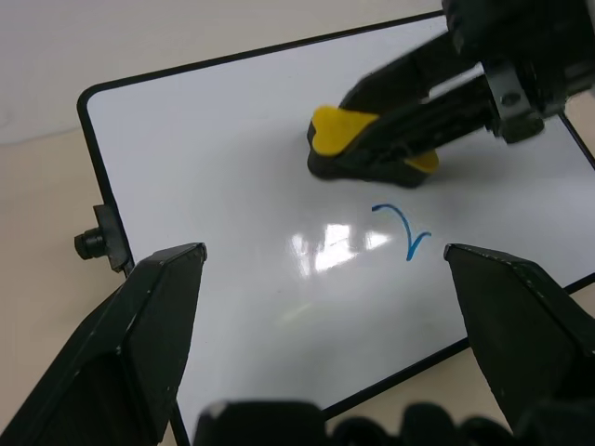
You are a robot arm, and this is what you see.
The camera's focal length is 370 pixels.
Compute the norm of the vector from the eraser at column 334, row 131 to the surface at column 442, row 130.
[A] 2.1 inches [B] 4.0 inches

[A] 2.1 inches

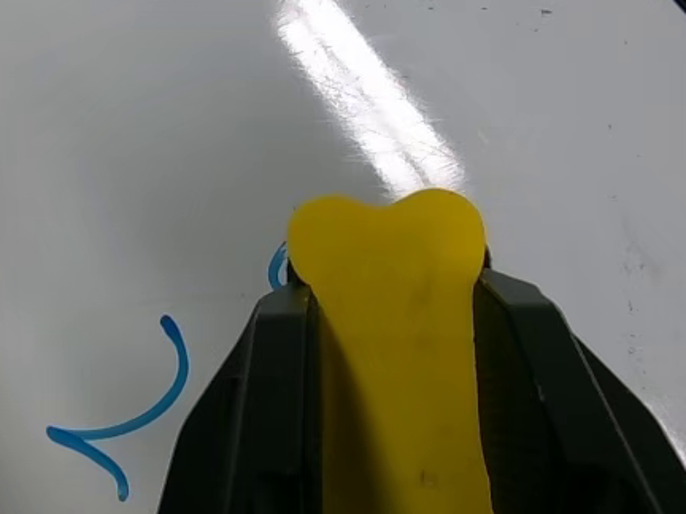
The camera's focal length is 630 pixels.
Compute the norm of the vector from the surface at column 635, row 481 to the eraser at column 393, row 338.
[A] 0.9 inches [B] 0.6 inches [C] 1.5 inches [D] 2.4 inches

[C] 1.5 inches

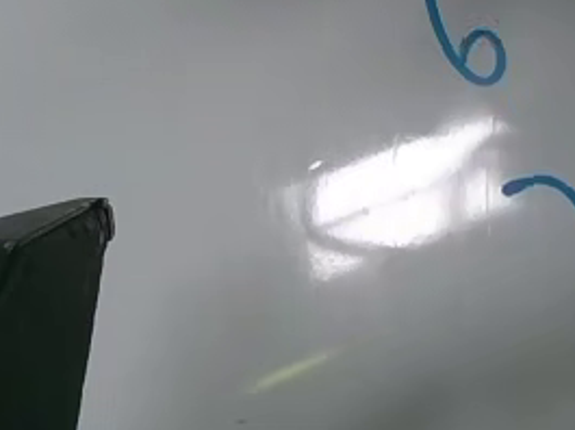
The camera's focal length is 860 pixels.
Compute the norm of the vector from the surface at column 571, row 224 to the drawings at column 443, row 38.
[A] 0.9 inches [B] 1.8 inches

[B] 1.8 inches

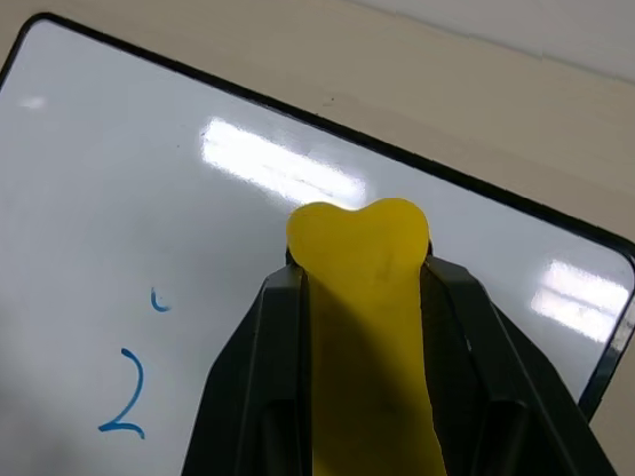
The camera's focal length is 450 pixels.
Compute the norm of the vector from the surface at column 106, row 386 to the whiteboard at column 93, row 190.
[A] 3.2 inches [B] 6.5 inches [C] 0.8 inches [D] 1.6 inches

[A] 3.2 inches

